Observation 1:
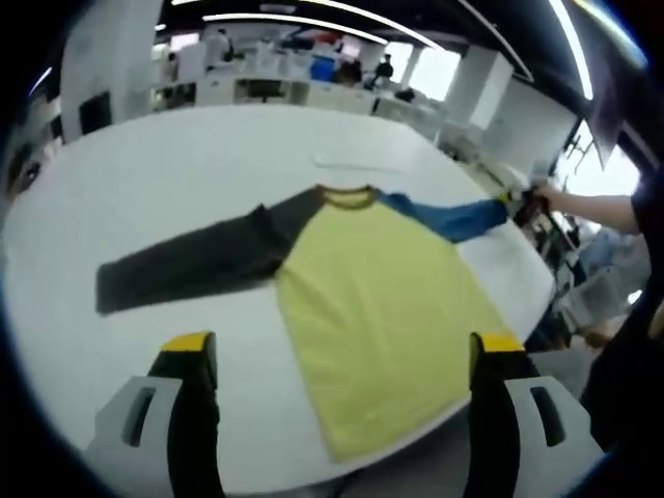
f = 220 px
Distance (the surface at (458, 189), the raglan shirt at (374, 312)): 61 centimetres
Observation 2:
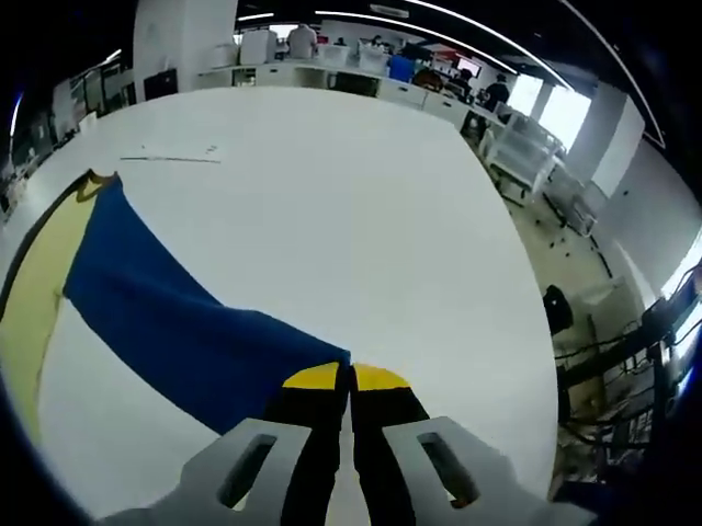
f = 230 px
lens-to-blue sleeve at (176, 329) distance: 12 centimetres
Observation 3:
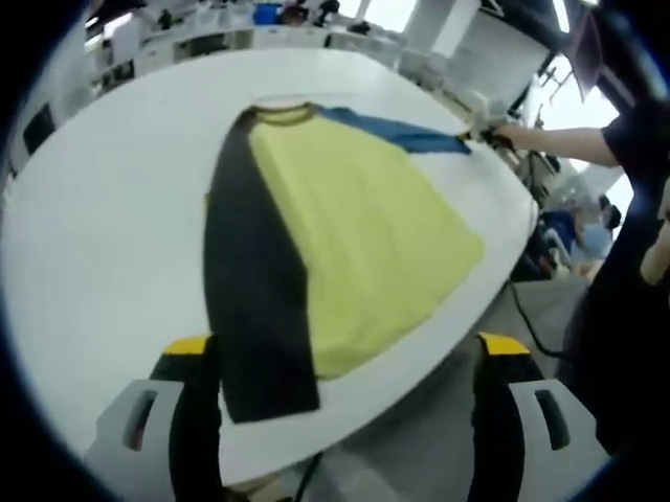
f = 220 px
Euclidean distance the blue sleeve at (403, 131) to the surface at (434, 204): 22 centimetres
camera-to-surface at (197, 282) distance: 19 centimetres
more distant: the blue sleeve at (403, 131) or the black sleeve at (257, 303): the blue sleeve
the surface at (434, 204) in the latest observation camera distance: 34 centimetres
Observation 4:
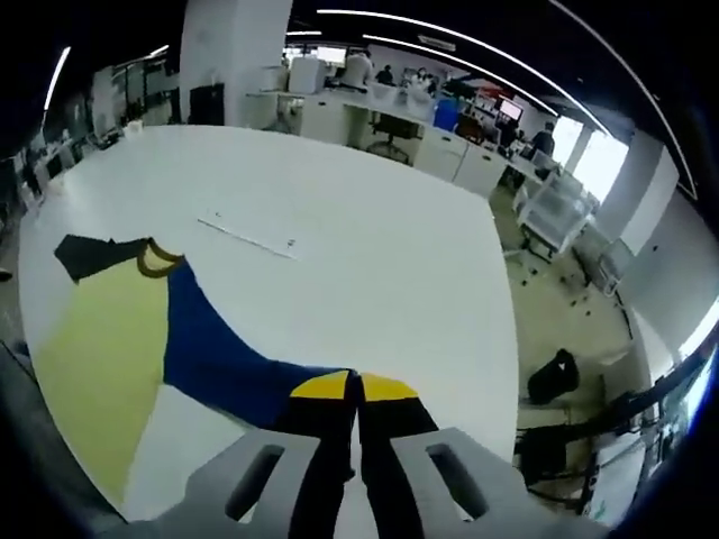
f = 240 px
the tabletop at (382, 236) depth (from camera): 50 centimetres
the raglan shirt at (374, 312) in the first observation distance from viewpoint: 29 centimetres
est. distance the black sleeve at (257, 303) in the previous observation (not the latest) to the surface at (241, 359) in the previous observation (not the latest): 6 centimetres
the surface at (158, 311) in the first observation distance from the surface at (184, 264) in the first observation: 8 centimetres
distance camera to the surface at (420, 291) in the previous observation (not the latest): 25 centimetres
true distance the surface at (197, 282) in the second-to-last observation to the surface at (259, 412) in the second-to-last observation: 14 centimetres
